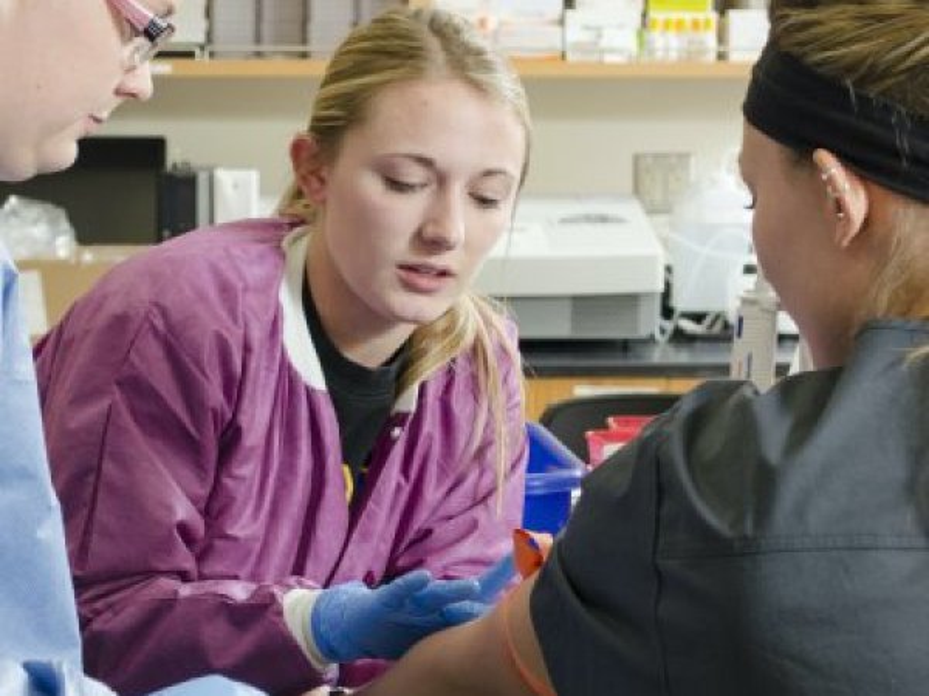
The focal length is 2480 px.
Question: If you measured from the camera, would the white packaging at 601,34 or the blue plastic bin at 550,481 be closer?
Answer: The blue plastic bin

Question: Who's farther from the camera here, the blue nitrile glove at 384,616 or the spot at pixel 50,231?
Answer: The spot at pixel 50,231

Question: Estimate the distance from the camera to the spot at pixel 892,443. A rough figure will do.
Answer: 2.2 metres

Question: What is the direct line distance between the white packaging at 601,34 and the blue plastic bin at 550,481? A rough figure will do.
Answer: 1.4 metres

